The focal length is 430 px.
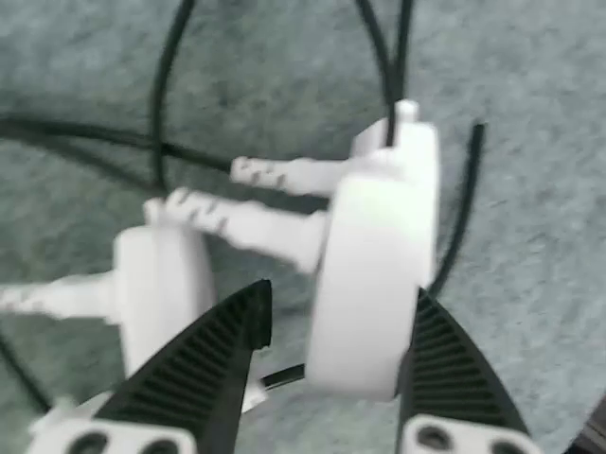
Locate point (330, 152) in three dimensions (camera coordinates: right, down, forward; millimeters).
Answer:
(11, -24, 150)

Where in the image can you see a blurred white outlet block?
(374, 236)

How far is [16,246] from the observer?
134 mm

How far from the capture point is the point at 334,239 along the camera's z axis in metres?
0.11

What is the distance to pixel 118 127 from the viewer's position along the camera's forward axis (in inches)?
5.52

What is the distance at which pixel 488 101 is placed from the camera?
15.9 cm

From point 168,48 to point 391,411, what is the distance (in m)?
0.15

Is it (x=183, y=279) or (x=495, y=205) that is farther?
(x=495, y=205)

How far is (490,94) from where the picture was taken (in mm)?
159

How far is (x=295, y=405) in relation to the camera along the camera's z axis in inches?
6.00

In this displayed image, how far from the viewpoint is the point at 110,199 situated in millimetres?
139

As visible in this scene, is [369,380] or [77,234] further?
[77,234]

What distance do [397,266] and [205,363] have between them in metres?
0.05

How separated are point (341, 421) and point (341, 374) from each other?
58 millimetres

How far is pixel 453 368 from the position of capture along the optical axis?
93 mm

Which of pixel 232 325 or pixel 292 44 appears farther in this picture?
pixel 292 44

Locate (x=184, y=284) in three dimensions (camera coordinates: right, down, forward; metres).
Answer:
(-0.031, 0.017, 0.117)

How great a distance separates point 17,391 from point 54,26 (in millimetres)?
115
